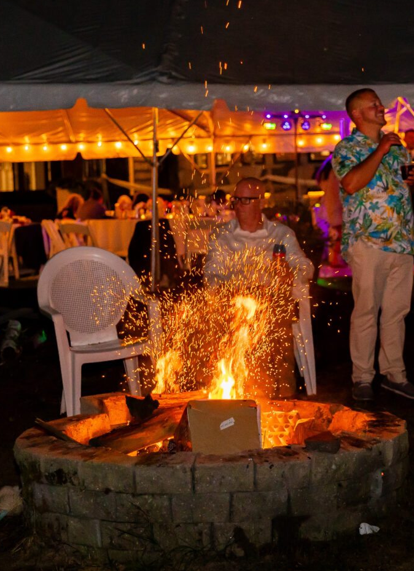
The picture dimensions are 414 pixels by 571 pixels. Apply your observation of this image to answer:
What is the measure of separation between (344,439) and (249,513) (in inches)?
23.0

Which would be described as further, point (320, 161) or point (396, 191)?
point (320, 161)

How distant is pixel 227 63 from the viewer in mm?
8290

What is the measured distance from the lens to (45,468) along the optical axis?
3521mm

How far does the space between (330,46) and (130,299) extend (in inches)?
167

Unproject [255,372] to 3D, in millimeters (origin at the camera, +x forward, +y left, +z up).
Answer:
(5760, -351, -623)

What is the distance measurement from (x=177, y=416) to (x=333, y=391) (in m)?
2.38

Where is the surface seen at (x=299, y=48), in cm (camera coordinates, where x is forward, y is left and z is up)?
(863, -100, 256)

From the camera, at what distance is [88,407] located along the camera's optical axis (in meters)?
4.53

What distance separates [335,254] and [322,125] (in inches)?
110

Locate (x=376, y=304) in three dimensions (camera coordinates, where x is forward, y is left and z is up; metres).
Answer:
(5.80, -1.23, -0.14)

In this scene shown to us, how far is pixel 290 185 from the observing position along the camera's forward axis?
25.1 meters

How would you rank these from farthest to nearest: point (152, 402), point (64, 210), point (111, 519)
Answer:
point (64, 210) > point (152, 402) > point (111, 519)

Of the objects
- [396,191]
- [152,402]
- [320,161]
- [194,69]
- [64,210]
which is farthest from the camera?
[320,161]

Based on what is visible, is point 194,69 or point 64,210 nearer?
point 194,69

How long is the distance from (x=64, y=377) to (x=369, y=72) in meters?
4.76

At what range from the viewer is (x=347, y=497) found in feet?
11.5

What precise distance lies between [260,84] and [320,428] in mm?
4813

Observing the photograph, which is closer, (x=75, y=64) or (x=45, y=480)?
(x=45, y=480)

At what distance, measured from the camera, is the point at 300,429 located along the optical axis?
4.05 m

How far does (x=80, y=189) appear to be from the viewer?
20.6 m

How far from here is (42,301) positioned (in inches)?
226

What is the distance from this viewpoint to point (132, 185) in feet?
86.5
